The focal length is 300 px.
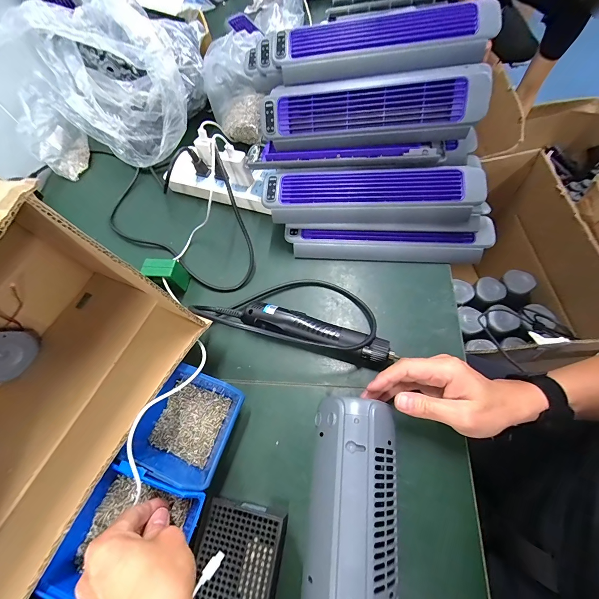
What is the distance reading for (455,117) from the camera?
15.52 inches

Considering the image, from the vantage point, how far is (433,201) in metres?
0.405

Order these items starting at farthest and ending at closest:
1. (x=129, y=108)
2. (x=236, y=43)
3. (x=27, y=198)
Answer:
(x=236, y=43), (x=129, y=108), (x=27, y=198)

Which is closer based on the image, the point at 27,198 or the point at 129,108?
the point at 27,198

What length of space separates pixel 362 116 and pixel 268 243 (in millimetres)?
232

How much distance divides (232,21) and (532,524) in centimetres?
123.5

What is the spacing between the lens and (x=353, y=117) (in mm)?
421

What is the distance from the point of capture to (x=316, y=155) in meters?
0.441

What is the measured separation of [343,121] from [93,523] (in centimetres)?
58.6

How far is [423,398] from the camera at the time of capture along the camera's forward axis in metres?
0.312

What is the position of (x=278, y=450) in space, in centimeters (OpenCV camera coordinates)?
(-2.5, 18.3, 36.3)

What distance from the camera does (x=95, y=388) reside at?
0.392 m

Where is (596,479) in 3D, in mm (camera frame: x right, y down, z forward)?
(367, 222, 371)

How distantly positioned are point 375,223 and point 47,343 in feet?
1.730

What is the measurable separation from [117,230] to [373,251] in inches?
18.22

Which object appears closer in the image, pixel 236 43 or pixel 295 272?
pixel 295 272

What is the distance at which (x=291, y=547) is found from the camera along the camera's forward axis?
0.321 m

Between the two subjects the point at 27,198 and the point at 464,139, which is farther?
the point at 464,139

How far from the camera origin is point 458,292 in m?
0.881

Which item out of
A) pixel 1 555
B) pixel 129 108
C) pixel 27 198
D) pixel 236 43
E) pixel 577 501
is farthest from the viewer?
pixel 236 43

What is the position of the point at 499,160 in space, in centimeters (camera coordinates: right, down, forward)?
(54.9, -38.1, 82.2)

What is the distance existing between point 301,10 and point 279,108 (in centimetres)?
57.2

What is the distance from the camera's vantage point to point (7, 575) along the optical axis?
0.295 m
